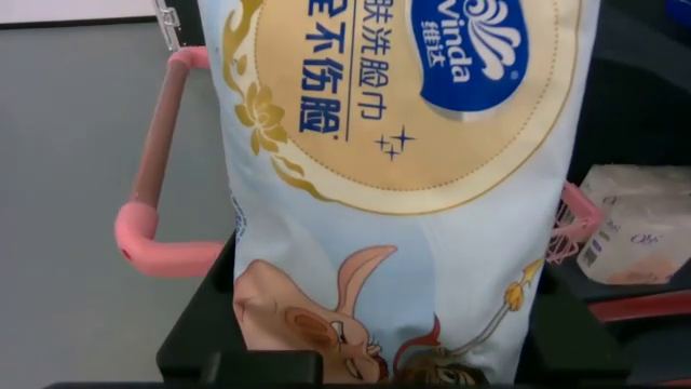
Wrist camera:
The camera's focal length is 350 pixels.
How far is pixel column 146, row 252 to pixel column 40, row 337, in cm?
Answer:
The distance is about 129 cm.
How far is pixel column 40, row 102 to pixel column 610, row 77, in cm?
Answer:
The distance is about 271 cm.
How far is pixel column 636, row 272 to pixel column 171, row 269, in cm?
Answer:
The distance is about 74 cm.
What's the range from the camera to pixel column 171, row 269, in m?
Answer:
Maybe 0.29 m.
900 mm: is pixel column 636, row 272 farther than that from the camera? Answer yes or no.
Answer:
no
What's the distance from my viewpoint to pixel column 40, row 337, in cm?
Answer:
Approximately 119 cm.
